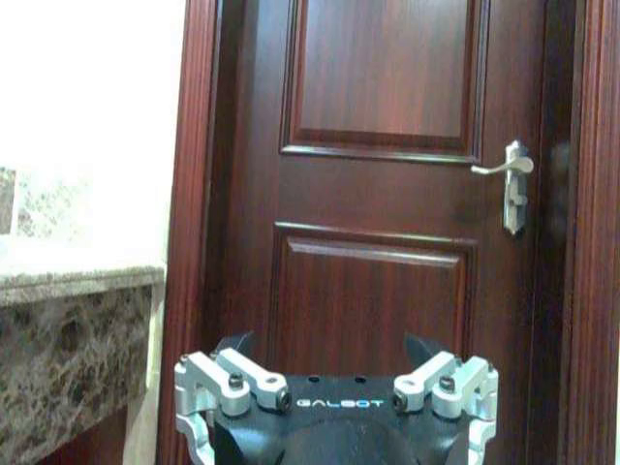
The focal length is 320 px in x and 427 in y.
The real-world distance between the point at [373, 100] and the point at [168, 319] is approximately 55 cm.
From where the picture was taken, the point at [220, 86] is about 65 cm away.
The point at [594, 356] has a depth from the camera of 52 cm.
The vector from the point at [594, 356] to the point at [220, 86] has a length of 77 cm.
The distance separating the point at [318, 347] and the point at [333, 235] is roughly 19 cm.
